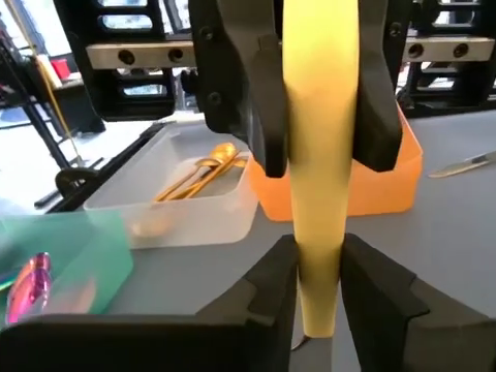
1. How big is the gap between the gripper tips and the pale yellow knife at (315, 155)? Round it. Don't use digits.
four centimetres
